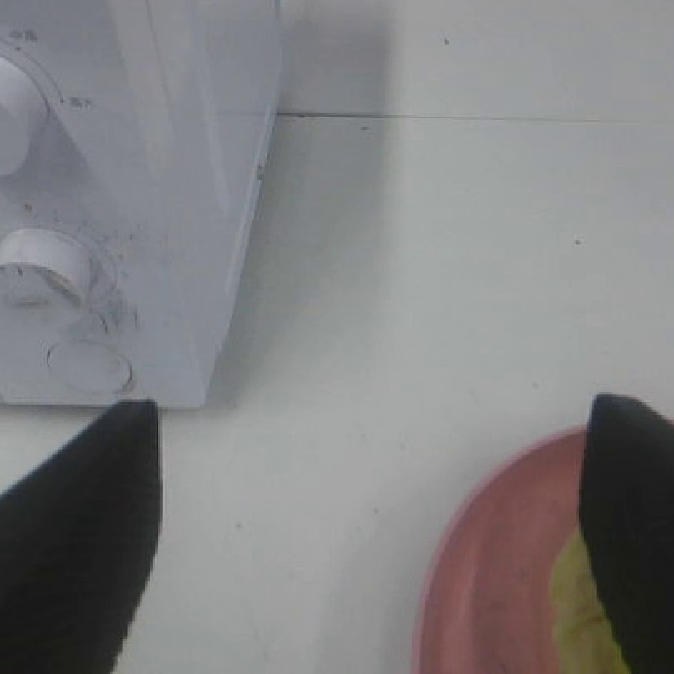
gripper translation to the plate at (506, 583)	5.7 centimeters to the right; 17.4 centimeters down; 16.2 centimeters forward
